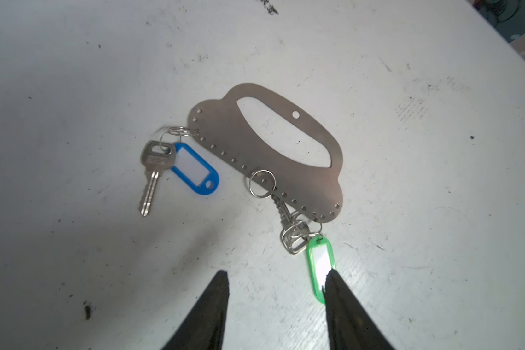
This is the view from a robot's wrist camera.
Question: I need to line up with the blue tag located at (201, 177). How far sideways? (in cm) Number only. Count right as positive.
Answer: -6.0

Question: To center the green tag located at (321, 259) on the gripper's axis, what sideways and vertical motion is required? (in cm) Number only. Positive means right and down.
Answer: [+3.9, +6.2]

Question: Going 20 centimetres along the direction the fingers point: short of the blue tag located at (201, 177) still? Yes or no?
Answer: No

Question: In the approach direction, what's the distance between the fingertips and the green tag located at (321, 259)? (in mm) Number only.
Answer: 60

